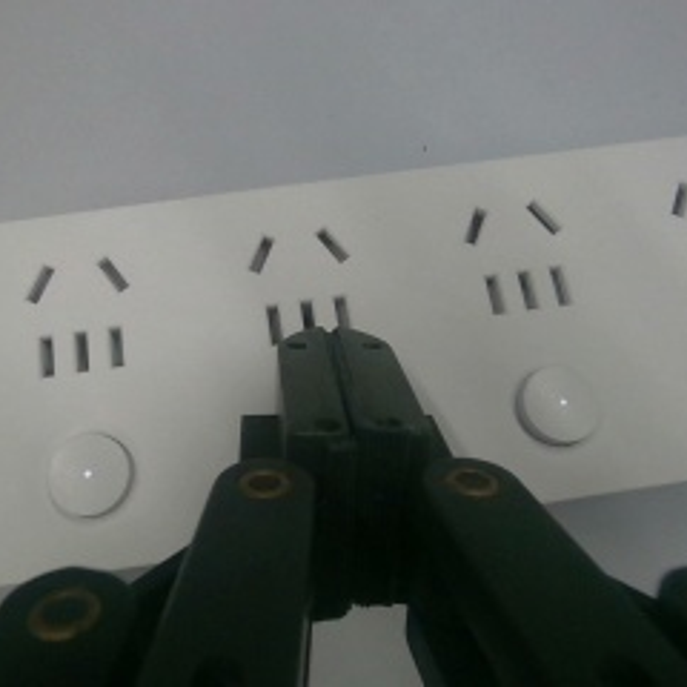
Operator: Quick check: width of the round button @ (90, 473)? (Unit: cm)
Robot: 1.4
Operator: Compute the depth of the round button @ (90, 473) in camera coordinates. (Unit: cm)
Robot: 10.7
Operator: what depth is the power strip @ (184, 281) at
(Unit: cm)
Robot: 11.9
